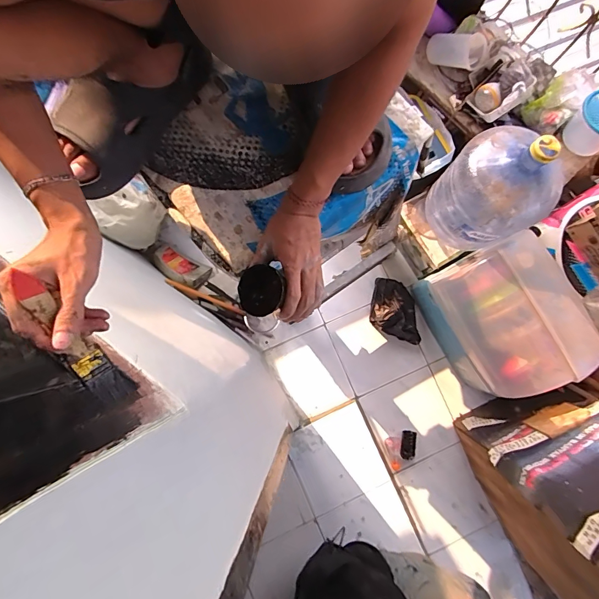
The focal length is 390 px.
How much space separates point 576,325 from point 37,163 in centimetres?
114.6

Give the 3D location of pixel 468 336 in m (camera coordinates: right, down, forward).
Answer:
(0.529, 0.113, 1.175)

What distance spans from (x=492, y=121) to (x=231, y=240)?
94.5 centimetres

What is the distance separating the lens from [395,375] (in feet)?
4.78

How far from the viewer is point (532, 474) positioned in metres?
0.88

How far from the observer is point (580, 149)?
1.08m

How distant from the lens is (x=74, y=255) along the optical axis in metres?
0.39

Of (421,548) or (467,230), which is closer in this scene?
(467,230)

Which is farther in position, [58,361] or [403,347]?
[403,347]

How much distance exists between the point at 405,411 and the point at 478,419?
0.914 ft

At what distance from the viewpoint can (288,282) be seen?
1.471ft

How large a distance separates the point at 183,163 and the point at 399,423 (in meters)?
1.24

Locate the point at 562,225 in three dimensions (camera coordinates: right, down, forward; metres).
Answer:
(0.825, -0.232, 1.127)

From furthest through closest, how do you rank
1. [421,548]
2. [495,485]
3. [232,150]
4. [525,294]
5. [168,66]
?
[421,548]
[495,485]
[525,294]
[232,150]
[168,66]

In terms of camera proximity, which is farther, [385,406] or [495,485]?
[385,406]

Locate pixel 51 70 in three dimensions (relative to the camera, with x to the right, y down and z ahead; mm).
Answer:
(-164, -154, 263)

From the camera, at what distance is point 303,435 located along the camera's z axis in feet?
4.78

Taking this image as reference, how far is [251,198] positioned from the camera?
1.715 feet

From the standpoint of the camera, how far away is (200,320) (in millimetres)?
1254

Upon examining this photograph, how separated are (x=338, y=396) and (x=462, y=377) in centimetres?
46.0

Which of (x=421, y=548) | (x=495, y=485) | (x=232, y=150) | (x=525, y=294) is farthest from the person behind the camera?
(x=421, y=548)

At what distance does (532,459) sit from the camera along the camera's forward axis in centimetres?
95.5

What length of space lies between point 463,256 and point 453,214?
233 mm
